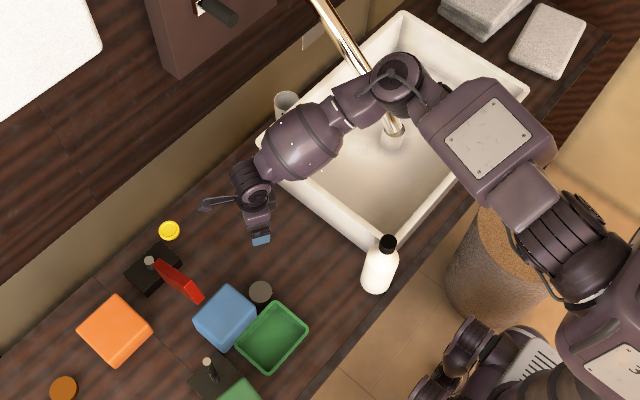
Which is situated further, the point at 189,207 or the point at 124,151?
the point at 124,151

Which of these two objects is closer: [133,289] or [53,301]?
[133,289]

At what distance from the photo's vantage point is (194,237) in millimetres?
1403

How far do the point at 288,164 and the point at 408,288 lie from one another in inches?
52.16

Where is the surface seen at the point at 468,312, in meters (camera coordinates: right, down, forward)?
(0.546, 0.413, 2.160)

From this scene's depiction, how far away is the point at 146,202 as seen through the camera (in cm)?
219.2

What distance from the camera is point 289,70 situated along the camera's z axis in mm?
2453

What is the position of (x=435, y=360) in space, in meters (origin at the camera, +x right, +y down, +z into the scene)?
(0.422, 0.586, 2.148)

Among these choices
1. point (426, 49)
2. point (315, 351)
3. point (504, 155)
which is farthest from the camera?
point (426, 49)

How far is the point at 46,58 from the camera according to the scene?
1.132 m

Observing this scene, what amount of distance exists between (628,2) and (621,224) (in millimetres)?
1022

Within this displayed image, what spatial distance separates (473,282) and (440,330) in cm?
30.9

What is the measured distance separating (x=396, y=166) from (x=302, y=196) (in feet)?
0.868

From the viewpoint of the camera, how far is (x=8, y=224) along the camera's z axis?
1.353 meters

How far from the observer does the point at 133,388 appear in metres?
1.232

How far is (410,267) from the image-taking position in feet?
4.542

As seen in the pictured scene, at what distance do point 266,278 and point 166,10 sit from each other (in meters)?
0.626

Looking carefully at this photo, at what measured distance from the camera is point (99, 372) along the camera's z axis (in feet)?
4.082

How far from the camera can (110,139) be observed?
4.783ft

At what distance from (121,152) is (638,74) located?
67.21 inches

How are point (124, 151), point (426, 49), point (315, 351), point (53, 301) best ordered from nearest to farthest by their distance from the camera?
point (315, 351) → point (124, 151) → point (426, 49) → point (53, 301)

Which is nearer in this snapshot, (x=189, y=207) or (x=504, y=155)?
(x=504, y=155)

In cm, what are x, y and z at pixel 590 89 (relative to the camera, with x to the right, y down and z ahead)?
(96.1, -39.3, 208.9)
